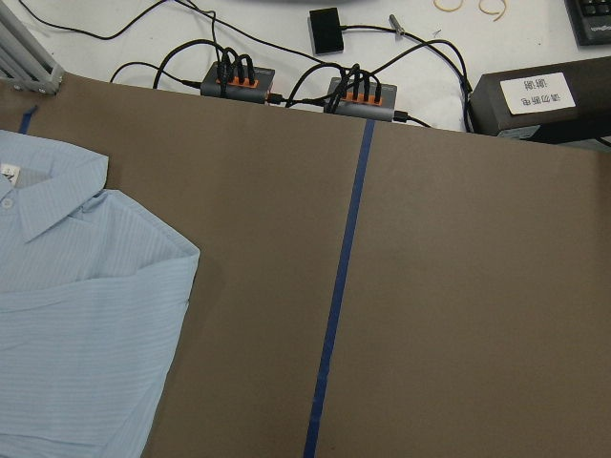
- I'd like to know which is nearer the camera: the spot at (157, 333) or the spot at (551, 25).
- Pretty sure it's the spot at (157, 333).
- How far is the spot at (219, 431) from me, looking through this camera?
- That's 16.2 inches.
- What's the distance from my viewpoint to the spot at (176, 380)?
- I'd say 16.9 inches.
- depth of the spot at (519, 408)
- 16.0 inches or so.
- Which lies at the greater depth: the spot at (580, 355) or the spot at (34, 120)?
- The spot at (34, 120) is further away.
- what is distance between the spot at (219, 431) and the spot at (176, 380)
- roughly 2.5 inches
